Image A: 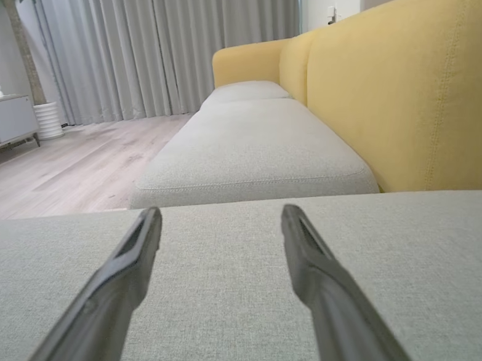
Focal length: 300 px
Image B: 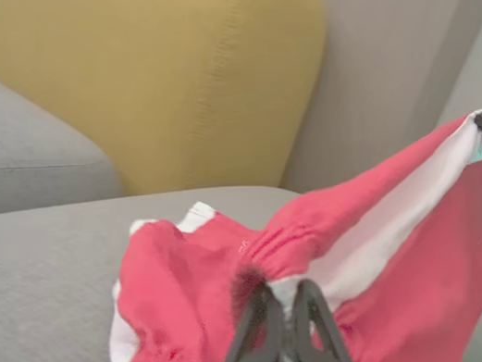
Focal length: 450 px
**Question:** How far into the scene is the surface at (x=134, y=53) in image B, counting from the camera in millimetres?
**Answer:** 665

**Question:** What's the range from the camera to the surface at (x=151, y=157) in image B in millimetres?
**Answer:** 674

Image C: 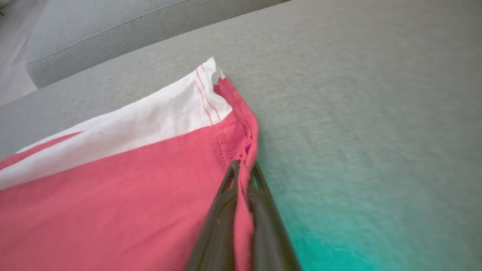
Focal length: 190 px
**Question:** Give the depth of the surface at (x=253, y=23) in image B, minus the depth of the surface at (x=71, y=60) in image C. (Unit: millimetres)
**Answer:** 293

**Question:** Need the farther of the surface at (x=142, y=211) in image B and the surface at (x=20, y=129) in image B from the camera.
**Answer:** surface at (x=20, y=129) in image B

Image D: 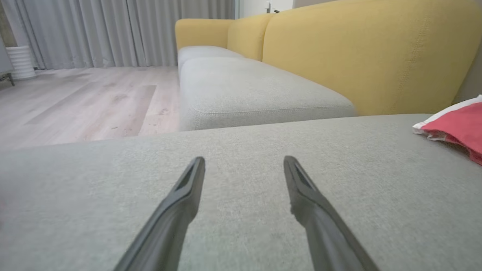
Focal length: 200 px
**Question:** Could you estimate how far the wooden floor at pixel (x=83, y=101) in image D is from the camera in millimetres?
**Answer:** 1567

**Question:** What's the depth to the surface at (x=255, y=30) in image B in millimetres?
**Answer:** 649

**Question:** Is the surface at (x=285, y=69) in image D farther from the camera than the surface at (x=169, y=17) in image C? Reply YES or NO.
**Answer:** YES

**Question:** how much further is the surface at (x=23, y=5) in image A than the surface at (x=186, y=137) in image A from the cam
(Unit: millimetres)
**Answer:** 2106

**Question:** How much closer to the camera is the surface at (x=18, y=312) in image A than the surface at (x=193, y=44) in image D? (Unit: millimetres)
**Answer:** 2350

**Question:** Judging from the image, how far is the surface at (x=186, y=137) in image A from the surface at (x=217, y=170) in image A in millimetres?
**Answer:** 344

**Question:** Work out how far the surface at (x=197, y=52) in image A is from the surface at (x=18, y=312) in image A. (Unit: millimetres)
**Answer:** 3558

